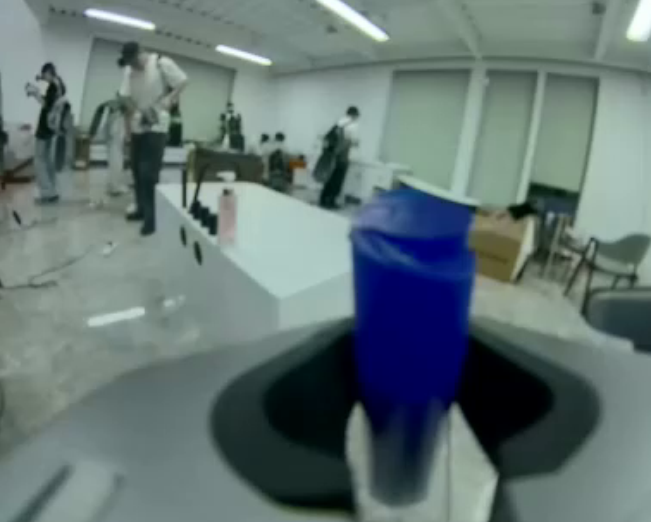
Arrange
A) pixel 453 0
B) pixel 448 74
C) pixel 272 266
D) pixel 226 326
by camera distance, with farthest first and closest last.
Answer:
pixel 448 74
pixel 453 0
pixel 226 326
pixel 272 266

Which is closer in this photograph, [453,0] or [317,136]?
[453,0]

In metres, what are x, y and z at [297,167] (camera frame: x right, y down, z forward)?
(-0.677, -1.971, 5.505)

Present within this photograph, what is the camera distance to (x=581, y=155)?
2129 mm

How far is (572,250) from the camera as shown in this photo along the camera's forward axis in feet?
5.921

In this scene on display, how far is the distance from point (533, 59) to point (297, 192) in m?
4.513

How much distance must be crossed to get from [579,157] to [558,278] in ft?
5.742

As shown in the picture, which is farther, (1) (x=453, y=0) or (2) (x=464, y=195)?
(2) (x=464, y=195)

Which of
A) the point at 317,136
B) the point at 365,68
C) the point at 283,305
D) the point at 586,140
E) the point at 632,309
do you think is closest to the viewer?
the point at 632,309

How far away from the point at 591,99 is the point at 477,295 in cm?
318.7

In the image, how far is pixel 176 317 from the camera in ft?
4.889

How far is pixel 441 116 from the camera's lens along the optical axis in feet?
11.044

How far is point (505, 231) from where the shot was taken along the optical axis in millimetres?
1872

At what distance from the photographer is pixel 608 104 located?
158.8cm

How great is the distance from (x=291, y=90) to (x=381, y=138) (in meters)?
2.800

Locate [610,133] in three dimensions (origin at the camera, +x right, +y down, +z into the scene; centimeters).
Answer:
(350.3, -140.0, 171.0)

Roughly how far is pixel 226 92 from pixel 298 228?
536.8 cm

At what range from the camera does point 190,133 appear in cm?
493.9

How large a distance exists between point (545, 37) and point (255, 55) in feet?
16.509

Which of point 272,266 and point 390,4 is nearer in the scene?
point 272,266

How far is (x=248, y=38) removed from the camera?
3.903 meters

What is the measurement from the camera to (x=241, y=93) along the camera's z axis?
489.3cm

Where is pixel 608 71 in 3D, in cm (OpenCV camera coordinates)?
(351.0, -223.9, 141.0)
